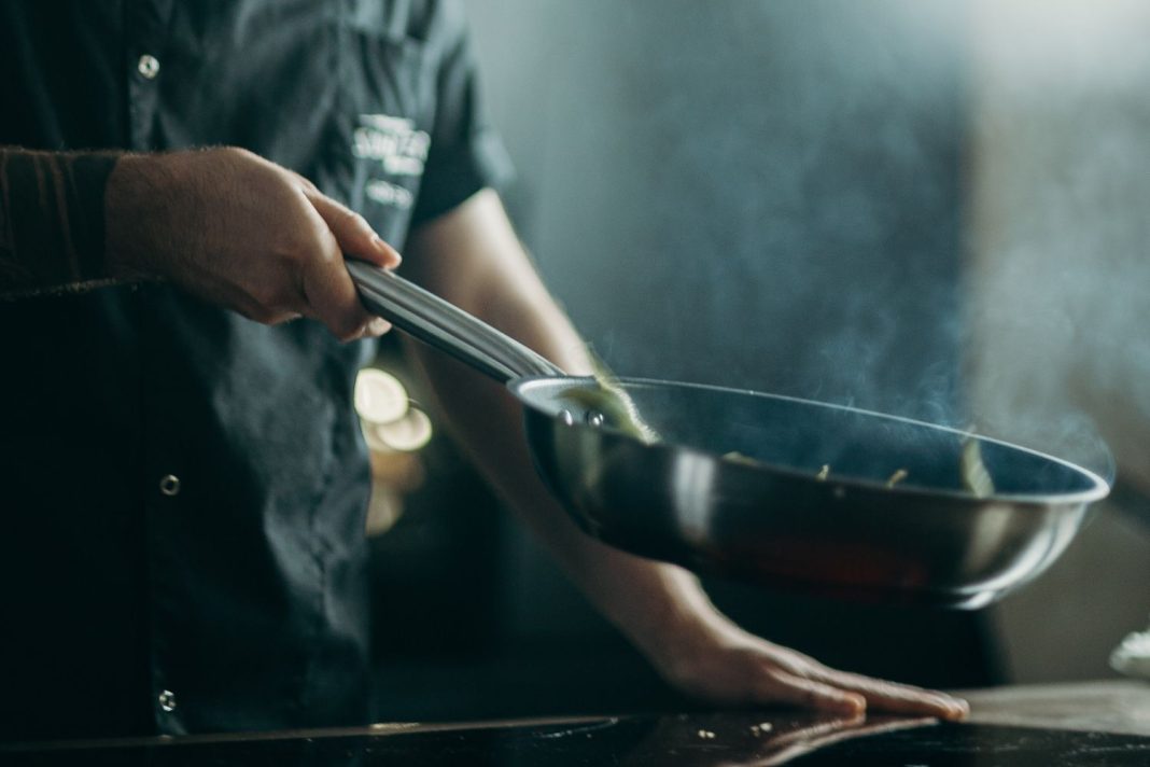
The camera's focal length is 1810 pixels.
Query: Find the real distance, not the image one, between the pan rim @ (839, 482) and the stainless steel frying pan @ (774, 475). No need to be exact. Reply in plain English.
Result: Best guess: 27 mm.
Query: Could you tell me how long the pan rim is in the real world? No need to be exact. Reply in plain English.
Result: My estimate is 262 mm.
